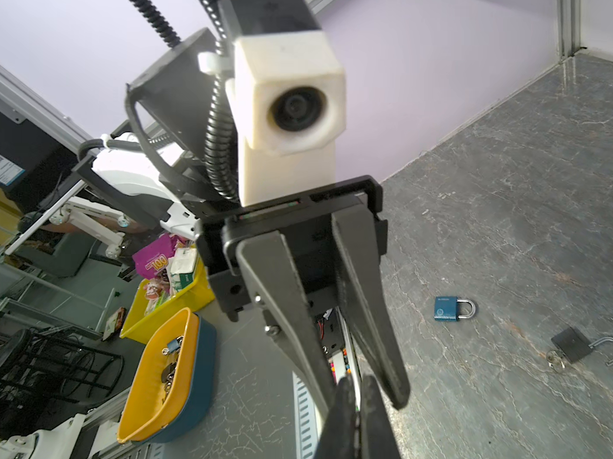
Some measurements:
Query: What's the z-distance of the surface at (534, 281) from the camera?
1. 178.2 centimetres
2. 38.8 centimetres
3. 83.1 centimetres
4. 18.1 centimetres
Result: 2
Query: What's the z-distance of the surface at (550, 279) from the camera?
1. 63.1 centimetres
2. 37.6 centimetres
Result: 2
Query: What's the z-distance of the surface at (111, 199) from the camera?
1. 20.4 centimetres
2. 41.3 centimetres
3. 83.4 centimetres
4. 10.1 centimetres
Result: 2
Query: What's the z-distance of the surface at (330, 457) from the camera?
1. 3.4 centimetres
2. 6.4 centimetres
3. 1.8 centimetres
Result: 2
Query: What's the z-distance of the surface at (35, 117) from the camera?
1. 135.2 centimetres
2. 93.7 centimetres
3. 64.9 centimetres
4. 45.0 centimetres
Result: 3
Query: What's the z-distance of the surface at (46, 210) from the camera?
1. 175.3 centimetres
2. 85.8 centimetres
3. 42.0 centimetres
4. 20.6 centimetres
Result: 2
